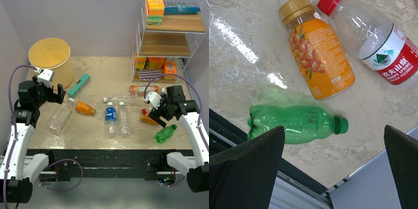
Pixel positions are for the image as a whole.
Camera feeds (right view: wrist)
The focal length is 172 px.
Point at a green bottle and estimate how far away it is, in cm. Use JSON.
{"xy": [293, 124], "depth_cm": 23.9}
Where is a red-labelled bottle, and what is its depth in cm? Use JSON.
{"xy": [387, 48], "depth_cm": 21.4}
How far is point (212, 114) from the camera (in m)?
0.26
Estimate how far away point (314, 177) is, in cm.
38.2
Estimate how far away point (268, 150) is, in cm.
11.3
